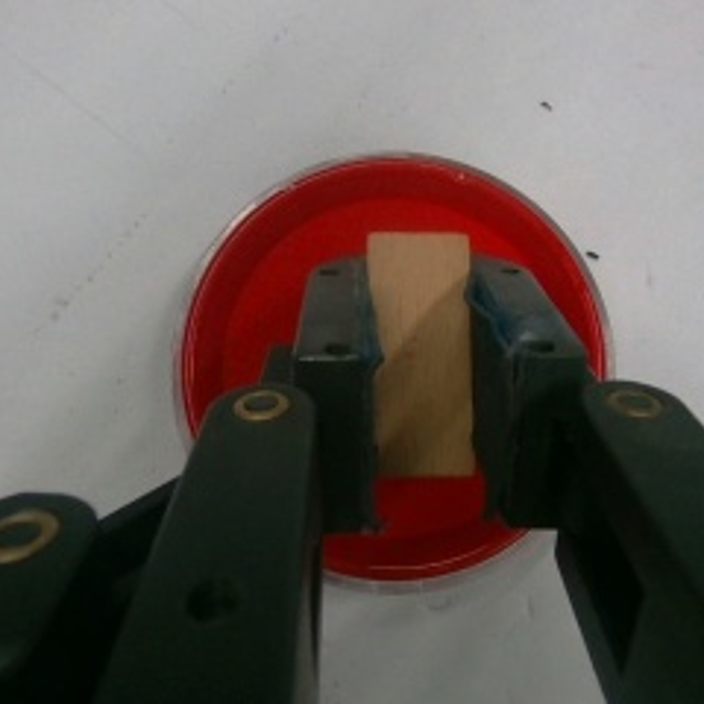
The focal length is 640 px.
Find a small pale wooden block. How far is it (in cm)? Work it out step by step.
Position in the image: (418, 262)
Edge pixels: (417, 235), (423, 472)
Size in the image = √((423 - 417)² + (472 - 235)²) = 237 px
Real size ≈ 3.8 cm
Distance = focal length · real size / size in the image = 640 · 3.8 / 237 = 10.3 cm
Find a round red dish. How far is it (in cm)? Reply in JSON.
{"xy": [379, 195], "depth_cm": 11.9}
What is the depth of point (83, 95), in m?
0.135
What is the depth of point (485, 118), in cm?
13.4
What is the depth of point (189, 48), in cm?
13.6
